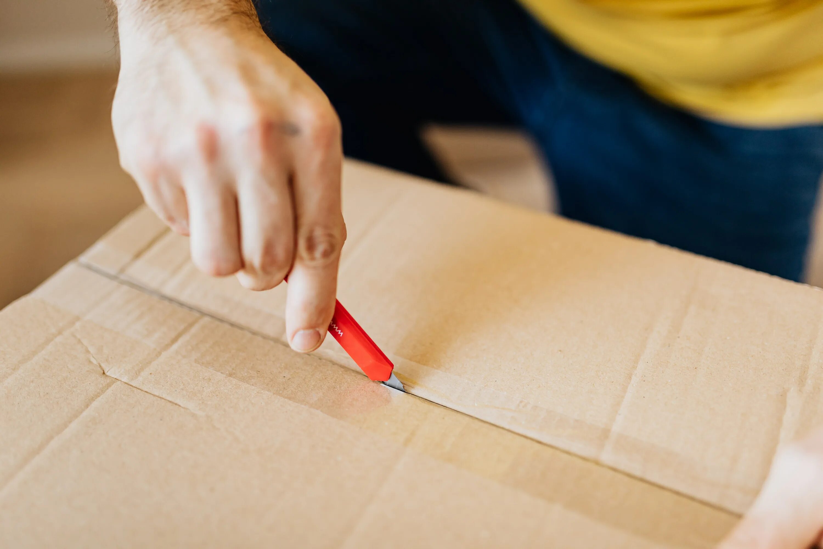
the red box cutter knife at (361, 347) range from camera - 317 millimetres
